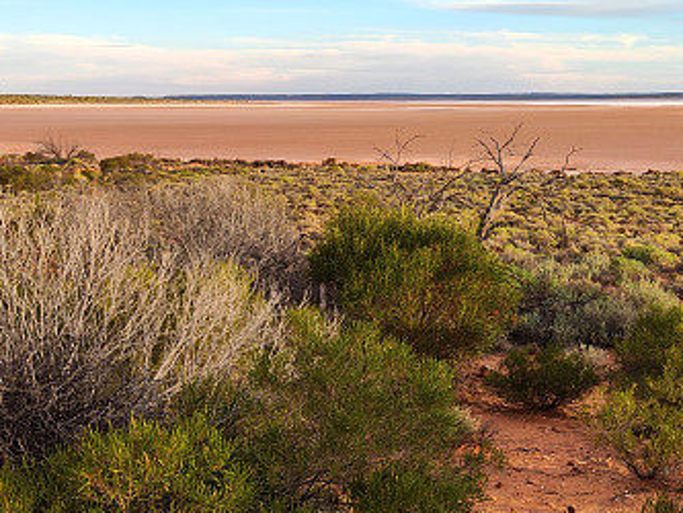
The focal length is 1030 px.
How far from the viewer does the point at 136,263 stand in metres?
7.87

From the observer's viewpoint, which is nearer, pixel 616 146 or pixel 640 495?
pixel 640 495

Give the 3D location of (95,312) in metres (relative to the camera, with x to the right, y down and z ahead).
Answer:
(-1.37, 0.32, 5.91)

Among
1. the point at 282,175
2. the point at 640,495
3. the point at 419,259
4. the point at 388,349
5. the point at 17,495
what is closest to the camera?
the point at 17,495

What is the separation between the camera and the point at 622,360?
382 inches

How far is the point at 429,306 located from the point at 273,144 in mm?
57271

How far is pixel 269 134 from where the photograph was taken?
7841 cm

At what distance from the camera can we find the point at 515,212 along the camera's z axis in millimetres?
30802

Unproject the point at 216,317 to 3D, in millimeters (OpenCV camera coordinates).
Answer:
(-735, 360, 6226)

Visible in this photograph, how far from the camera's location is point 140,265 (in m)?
7.37

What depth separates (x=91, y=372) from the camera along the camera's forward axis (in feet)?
18.2

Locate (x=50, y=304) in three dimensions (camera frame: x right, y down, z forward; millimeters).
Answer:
(-1511, 252, 5534)

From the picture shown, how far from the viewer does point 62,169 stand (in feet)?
127

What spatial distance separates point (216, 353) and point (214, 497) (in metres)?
1.70

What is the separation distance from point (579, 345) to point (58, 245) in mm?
6728

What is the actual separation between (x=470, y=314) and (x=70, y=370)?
5256mm

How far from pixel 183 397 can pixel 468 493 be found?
155 centimetres

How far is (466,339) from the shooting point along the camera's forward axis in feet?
33.2

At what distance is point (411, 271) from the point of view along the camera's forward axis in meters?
9.71

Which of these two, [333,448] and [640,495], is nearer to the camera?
[333,448]

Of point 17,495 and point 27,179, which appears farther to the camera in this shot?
point 27,179

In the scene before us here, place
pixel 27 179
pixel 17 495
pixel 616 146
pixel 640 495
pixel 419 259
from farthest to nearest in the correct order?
pixel 616 146
pixel 27 179
pixel 419 259
pixel 640 495
pixel 17 495

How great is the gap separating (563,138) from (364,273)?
65.4 m
